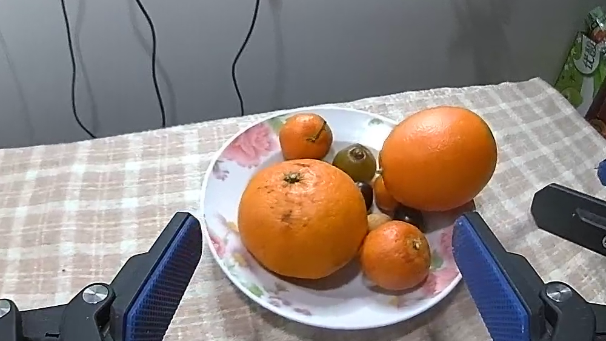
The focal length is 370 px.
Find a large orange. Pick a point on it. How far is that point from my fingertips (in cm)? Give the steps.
Where the fingertips would meet: pixel (326, 213), depth: about 13.1 cm
Large orange: pixel (436, 158), depth: about 20.5 cm
Forward = object depth - fingertip depth = 20.5 - 13.1 = 7.4 cm
Right of the fingertips: about 6.2 cm
Down from the fingertips: about -1.1 cm
Straight-line distance = sqrt(forward^2 + right^2 + down^2) = sqrt(7.4^2 + 6.2^2 + (-1.1)^2) = 9.7 cm
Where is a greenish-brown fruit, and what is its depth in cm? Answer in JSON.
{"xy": [354, 162], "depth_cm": 25.7}
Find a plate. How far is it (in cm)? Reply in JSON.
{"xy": [220, 181], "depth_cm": 23.2}
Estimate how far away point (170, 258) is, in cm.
8.8
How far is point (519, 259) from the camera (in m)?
0.084
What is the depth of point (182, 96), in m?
0.500
